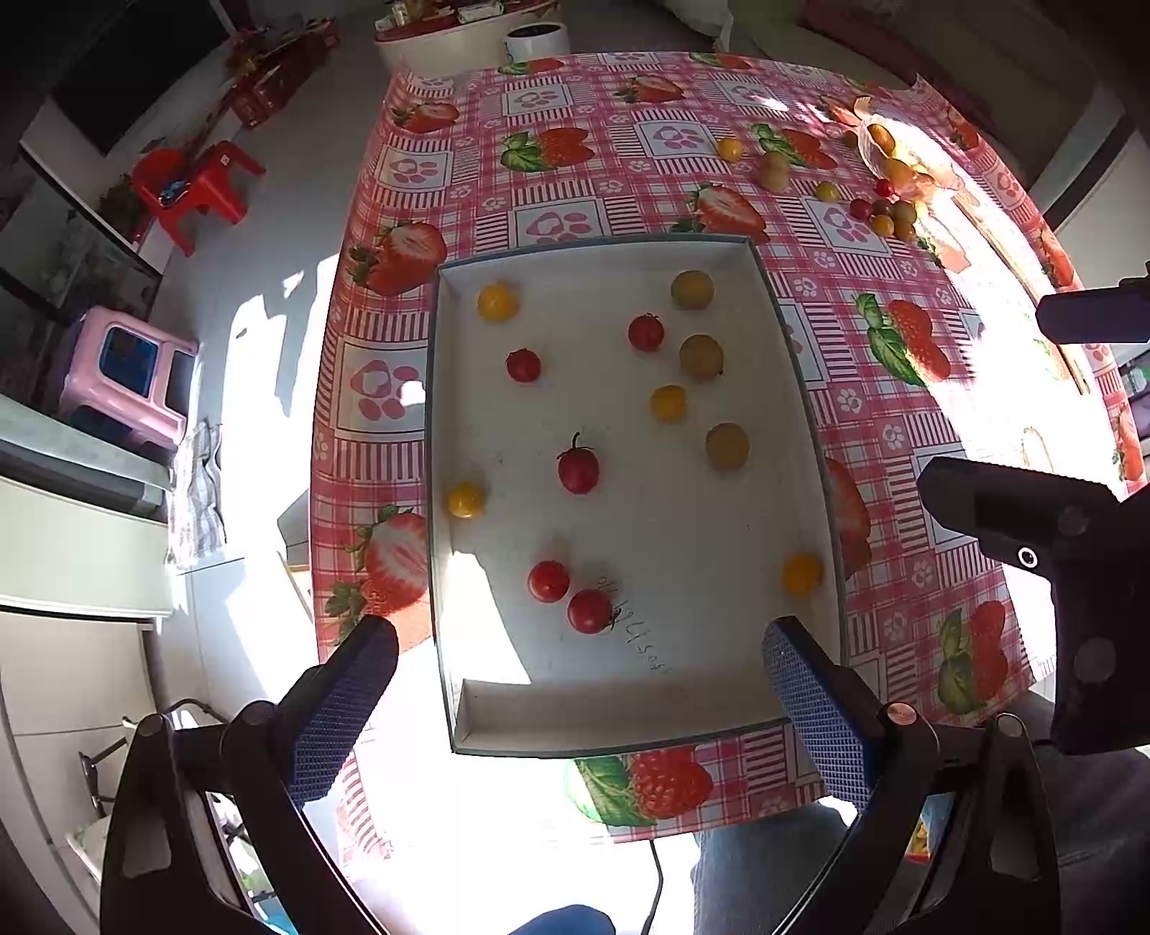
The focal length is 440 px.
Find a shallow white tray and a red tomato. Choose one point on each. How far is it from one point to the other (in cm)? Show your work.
Shallow white tray: at (692, 544), depth ≈ 23.6 cm
Red tomato: at (589, 611), depth ≈ 21.4 cm
Gap across the image ≈ 6.5 cm
Depth gap = 23.6 - 21.4 = 2.2 cm
Distance = √(gap across the image² + depth gap²) = √(6.5² + 2.2²) = 6.9 cm
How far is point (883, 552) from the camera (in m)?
0.230
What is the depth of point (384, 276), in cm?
28.0
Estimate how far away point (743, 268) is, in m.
0.260
